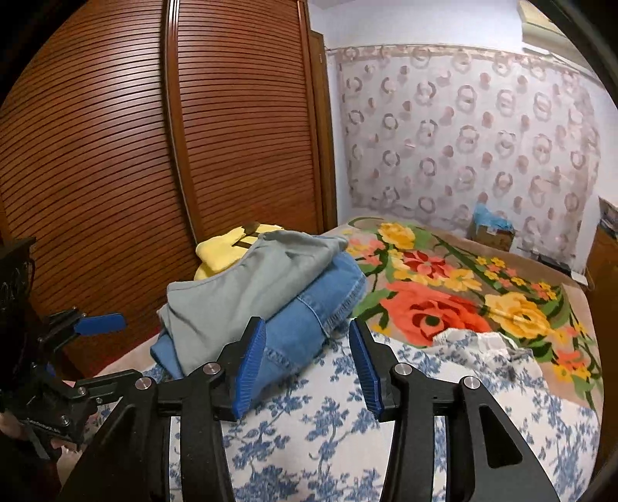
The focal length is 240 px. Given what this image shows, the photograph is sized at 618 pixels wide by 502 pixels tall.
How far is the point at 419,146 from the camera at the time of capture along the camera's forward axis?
153.8cm

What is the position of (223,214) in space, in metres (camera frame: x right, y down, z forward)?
(-0.328, -0.200, 0.902)

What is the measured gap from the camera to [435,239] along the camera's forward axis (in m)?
1.084

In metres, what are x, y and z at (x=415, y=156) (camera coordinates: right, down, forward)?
(0.842, -0.837, 1.594)

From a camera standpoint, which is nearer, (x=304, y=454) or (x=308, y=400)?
(x=304, y=454)

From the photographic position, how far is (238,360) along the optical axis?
0.084 metres

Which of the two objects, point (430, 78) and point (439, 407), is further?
point (430, 78)

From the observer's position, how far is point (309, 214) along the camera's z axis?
1288 mm

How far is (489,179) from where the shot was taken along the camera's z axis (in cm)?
126.9

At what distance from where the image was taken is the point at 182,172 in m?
0.716

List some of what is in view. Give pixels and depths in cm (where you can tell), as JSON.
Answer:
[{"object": "flowered blanket", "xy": [444, 301], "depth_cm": 70.4}, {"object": "wooden wardrobe", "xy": [155, 155], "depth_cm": 64.0}, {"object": "waistband", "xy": [479, 342]}]

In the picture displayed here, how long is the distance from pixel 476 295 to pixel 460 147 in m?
1.234

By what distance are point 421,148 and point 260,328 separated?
1915mm

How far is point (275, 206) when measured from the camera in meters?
1.093

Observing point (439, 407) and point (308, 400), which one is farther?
point (308, 400)

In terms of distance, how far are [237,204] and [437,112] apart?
1.556 m

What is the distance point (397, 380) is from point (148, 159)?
88.1 cm

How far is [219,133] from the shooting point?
2.521 ft
